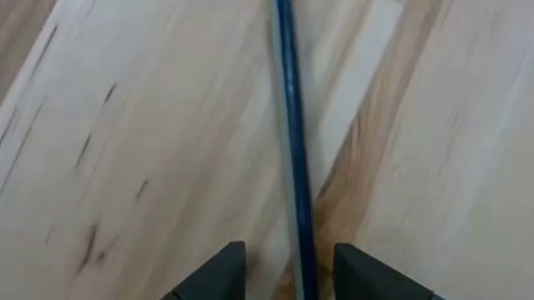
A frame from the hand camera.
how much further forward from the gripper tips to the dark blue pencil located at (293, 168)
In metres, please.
0.006m
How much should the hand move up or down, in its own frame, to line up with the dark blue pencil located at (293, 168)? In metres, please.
up: 0.025m
